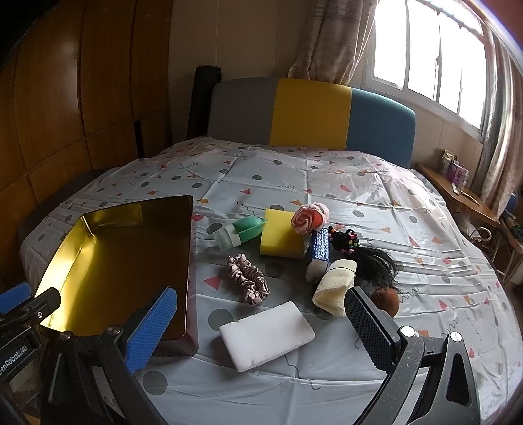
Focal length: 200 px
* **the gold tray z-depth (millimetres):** 297
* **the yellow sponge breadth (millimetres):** 63
